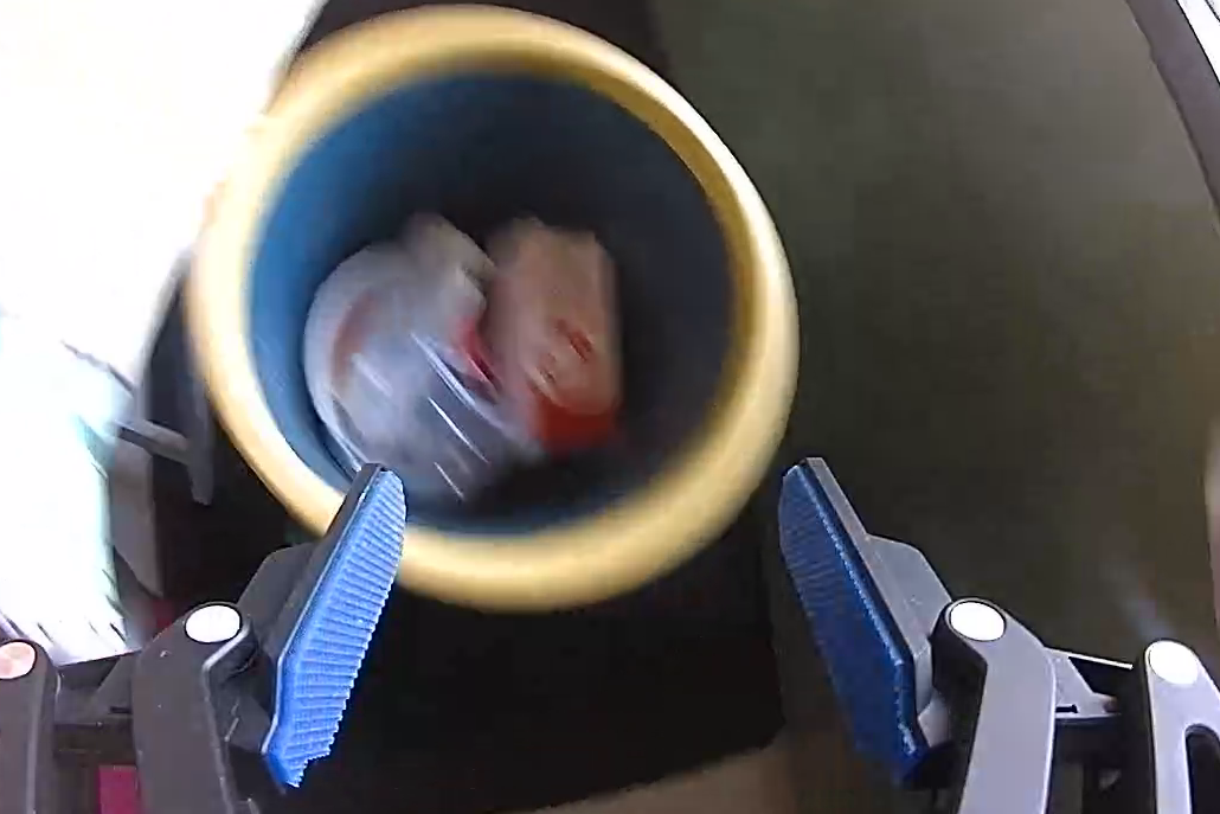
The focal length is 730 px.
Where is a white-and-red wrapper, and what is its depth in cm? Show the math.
Pixel: (560, 326)
Endpoints: (542, 223), (556, 453)
Size in the image = √((556 - 542)² + (453 - 223)²) = 230 px
Physical size ≈ 12.0 cm
Distance = focal length × physical size / size in the image = 730 × 12.0 / 230 = 38.1 cm
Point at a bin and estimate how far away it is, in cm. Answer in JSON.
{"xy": [495, 308], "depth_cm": 38.8}
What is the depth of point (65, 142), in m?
0.189
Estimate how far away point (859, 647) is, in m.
0.087
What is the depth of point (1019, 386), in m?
0.465
